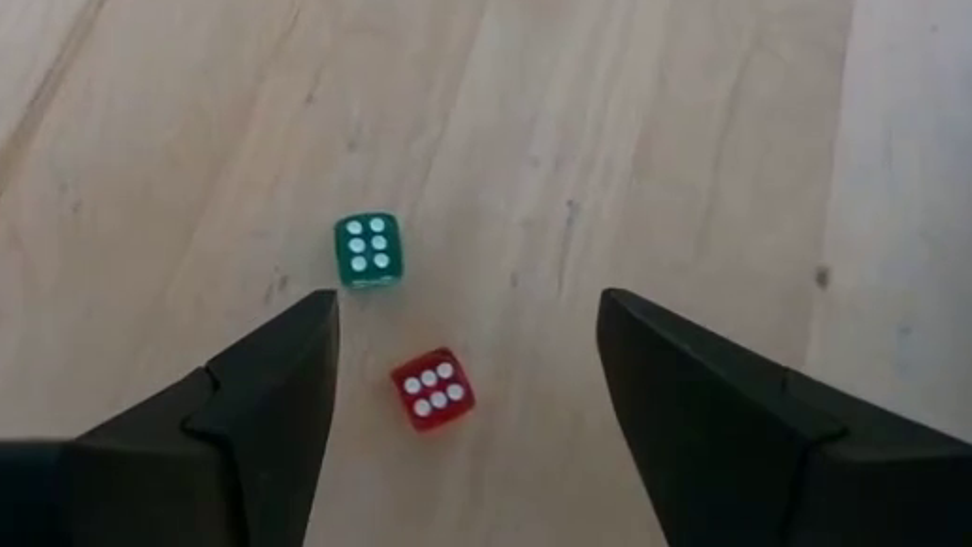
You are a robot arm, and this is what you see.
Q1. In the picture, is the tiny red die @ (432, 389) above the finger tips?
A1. No.

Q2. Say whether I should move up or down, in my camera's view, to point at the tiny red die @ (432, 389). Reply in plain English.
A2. Should be down.

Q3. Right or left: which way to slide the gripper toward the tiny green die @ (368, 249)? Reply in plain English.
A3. Hmm, left.

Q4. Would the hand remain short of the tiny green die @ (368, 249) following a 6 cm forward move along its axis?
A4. No.

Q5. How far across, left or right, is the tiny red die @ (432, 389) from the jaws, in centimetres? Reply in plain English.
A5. Estimate: 0.6 cm to the left.

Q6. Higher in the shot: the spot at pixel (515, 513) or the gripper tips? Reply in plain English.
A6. In the shot, the gripper tips appear higher than the spot at pixel (515, 513).

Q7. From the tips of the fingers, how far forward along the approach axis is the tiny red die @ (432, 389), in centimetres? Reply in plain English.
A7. Estimated 0.8 cm.

